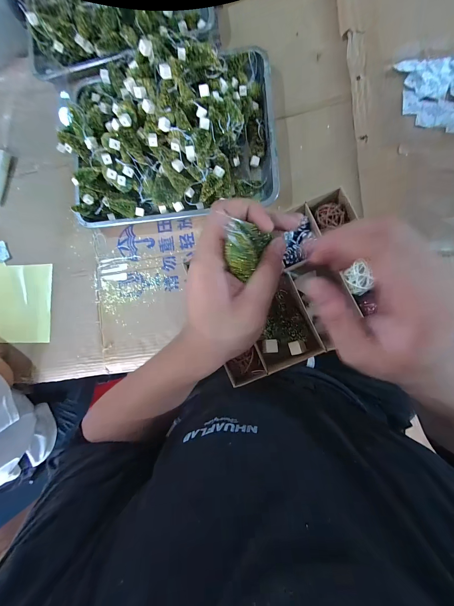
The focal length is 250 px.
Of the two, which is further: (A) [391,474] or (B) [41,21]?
(B) [41,21]

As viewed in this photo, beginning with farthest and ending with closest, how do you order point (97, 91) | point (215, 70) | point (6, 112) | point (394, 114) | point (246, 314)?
point (6, 112), point (97, 91), point (394, 114), point (215, 70), point (246, 314)

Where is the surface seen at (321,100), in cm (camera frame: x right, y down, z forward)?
(20.0, -42.9, 52.6)

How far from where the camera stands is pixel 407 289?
14.4 cm

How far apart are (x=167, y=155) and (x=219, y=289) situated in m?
0.400

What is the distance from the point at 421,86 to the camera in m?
0.470

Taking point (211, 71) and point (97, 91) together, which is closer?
point (211, 71)

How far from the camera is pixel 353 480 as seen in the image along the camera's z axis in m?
0.186

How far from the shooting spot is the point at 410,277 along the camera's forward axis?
0.145 meters

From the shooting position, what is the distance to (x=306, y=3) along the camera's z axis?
0.530 m

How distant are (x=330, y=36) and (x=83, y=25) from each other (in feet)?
1.706

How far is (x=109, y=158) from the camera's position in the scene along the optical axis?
0.485 metres

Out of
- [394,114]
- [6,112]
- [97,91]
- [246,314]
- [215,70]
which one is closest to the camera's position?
[246,314]

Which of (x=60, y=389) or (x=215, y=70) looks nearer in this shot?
(x=215, y=70)

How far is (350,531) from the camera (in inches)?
6.09

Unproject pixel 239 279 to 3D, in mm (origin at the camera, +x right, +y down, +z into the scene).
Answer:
(10, -19, 194)

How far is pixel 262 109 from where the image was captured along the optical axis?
519mm

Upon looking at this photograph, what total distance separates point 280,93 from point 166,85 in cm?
26.0

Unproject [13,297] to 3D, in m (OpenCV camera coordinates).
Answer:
(-0.535, -0.014, 0.622)

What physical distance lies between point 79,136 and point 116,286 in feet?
0.982

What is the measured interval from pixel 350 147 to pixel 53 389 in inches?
38.13

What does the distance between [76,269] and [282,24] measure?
720mm

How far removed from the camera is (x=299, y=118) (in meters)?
0.542
